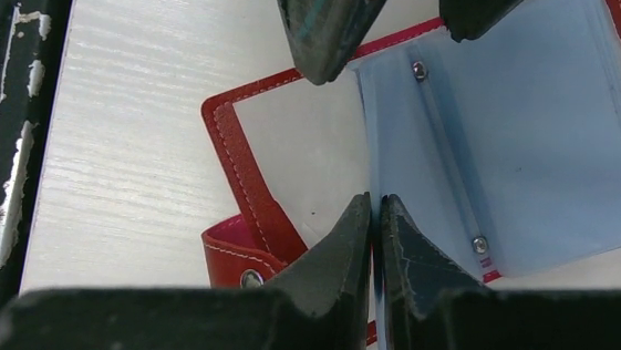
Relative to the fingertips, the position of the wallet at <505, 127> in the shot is higher.
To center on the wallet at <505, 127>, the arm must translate right.
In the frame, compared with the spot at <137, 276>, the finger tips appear higher.
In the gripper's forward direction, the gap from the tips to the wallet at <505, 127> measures 3 centimeters.
